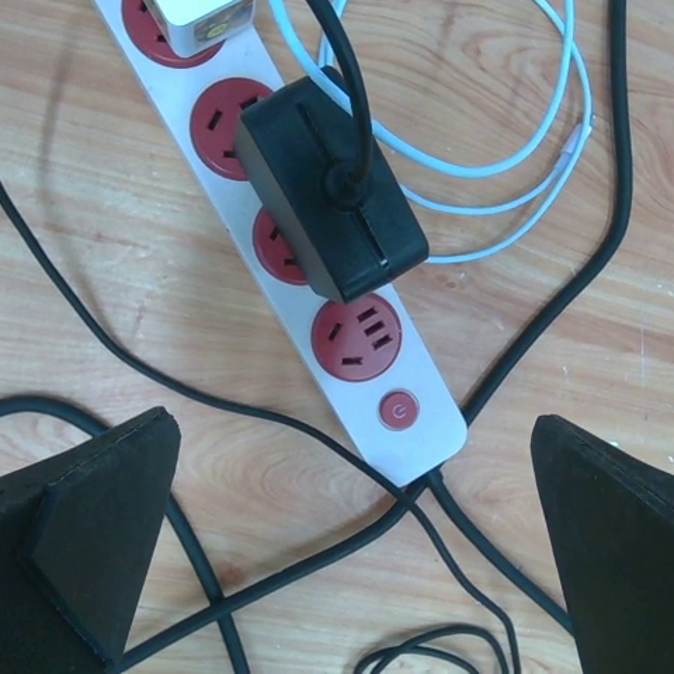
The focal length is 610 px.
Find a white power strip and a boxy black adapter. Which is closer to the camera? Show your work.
White power strip: at (395, 407), depth ≈ 24.9 cm
Boxy black adapter: at (346, 221), depth ≈ 17.1 cm
Depths: 17.1 < 24.9
Closer to the camera: boxy black adapter
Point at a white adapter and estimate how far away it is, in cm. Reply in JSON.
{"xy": [201, 34], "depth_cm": 19.8}
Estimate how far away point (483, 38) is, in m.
0.266
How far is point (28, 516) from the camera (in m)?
0.083
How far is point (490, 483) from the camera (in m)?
0.296
